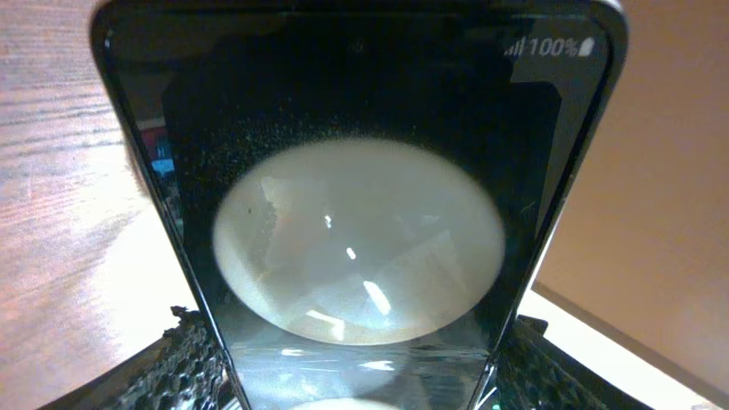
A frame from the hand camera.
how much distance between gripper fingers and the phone 0.056 meters.
